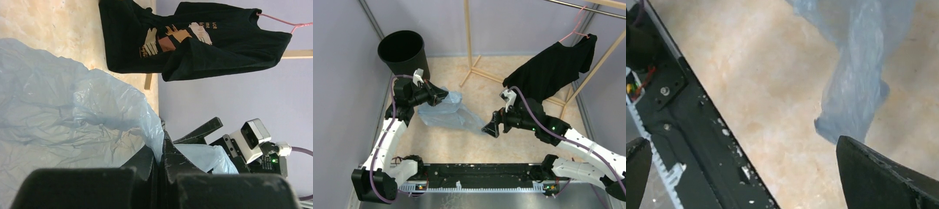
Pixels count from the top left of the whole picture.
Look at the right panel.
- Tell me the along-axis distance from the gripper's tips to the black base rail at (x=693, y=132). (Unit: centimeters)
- That'd be 17.0 cm.
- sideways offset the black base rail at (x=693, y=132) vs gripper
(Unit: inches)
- Estimate: 3.1 in to the left.
